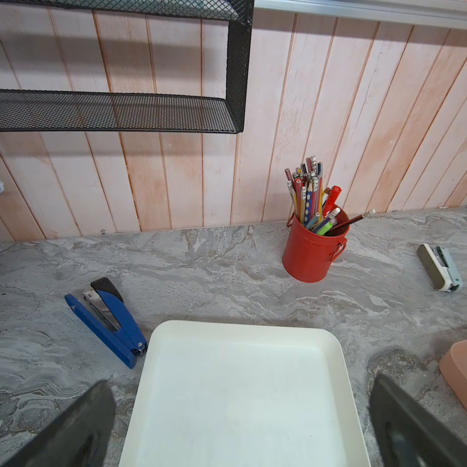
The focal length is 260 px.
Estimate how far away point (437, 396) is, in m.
0.37
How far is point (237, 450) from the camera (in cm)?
30.8
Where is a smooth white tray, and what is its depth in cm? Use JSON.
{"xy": [239, 356], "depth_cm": 38.2}
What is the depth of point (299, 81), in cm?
44.4
